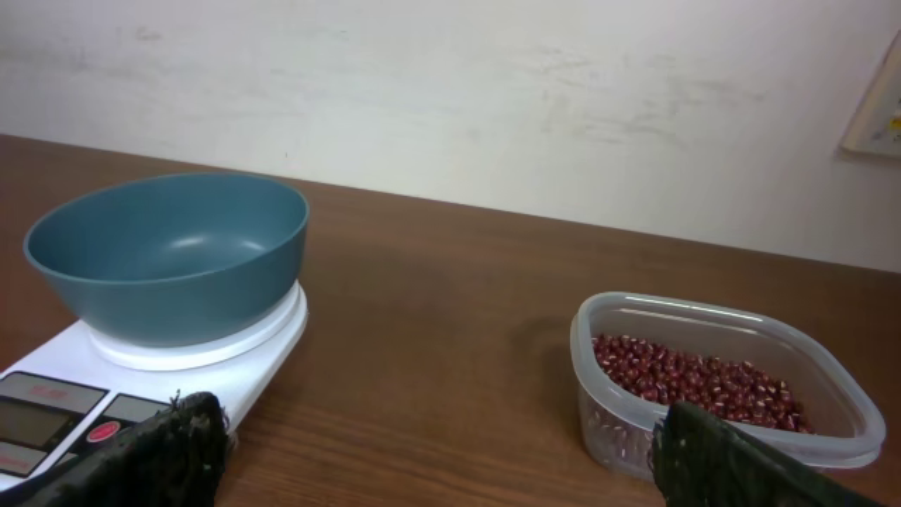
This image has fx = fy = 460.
how far the scale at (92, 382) from gripper fingers
29.4 centimeters
would 11 centimeters of forward travel leave the gripper short of the bowl at (166, 254)
yes
Is the bowl at (166, 254) left or right of the robot hand?
left
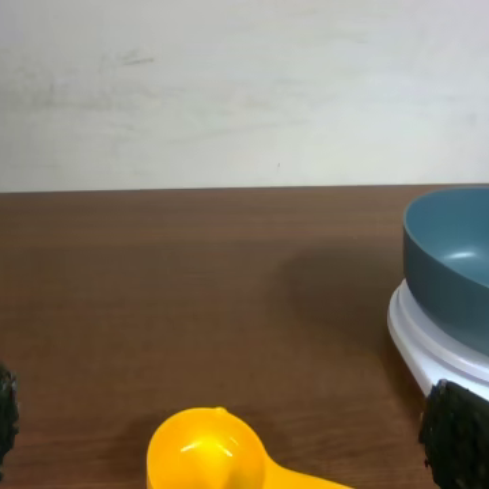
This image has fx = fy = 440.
how far the yellow scoop from gripper fingers
17.4 centimeters
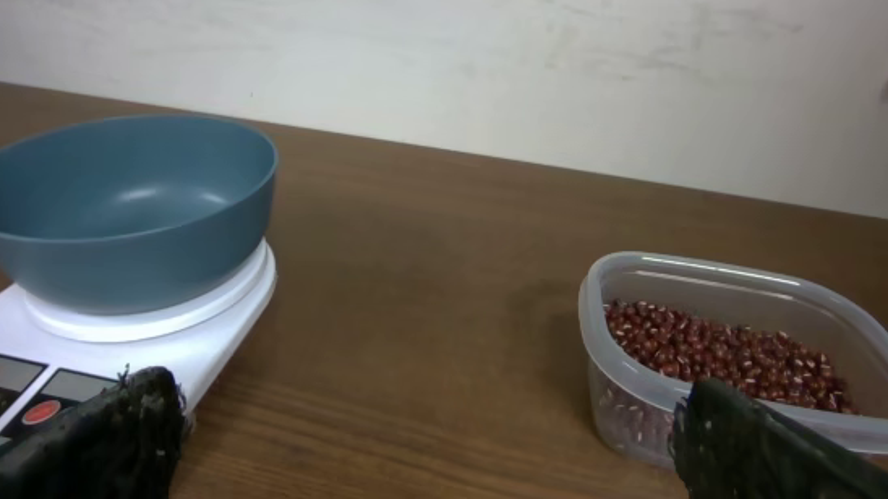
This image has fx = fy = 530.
how far the scale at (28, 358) from gripper fingers
29.2 centimeters
